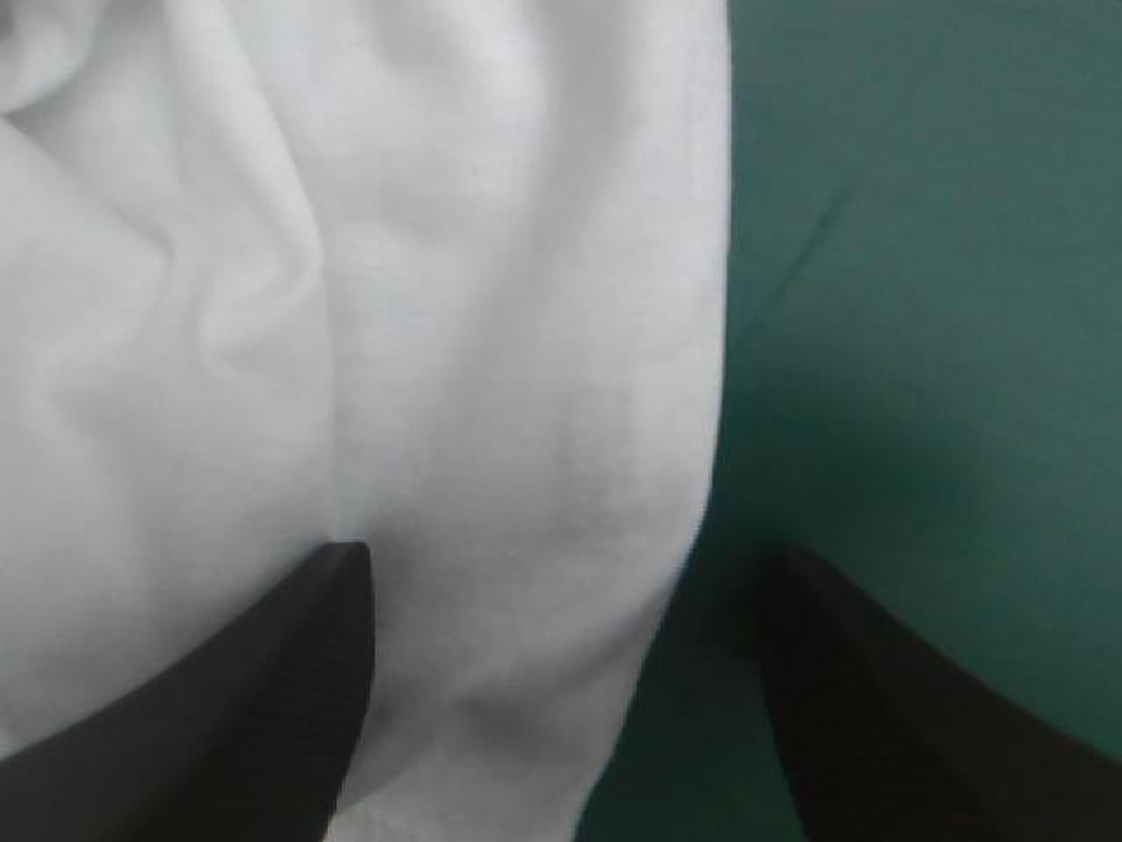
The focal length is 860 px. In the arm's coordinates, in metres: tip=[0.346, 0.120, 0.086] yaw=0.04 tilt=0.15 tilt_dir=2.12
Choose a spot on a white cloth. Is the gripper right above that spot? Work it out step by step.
White cloth: at (439, 349)
Where the gripper would land: (569, 607)
Offset right in the image ≈ -0.019 m
Offset up in the image ≈ 0.035 m
Image right, in the arm's axes = (cos(yaw), sin(yaw)) = (cos(0.04), sin(0.04)) = (0.999, 0.040)
Image up, in the arm's axes = (-sin(yaw), cos(yaw)) = (-0.040, 0.999)
Move = offset right * image right + offset up * image up = -0.019 * (0.999, 0.040) + 0.035 * (-0.040, 0.999) = (-0.020, 0.034) m
Goal = tip + move = (0.346, 0.120) + (-0.020, 0.034) = (0.326, 0.154) m
Distance to move = sqrt((-0.020)^2 + 0.034^2) = 0.039 m
Lined up (within 0.02 m)? 0.039 >= 0.02, so no
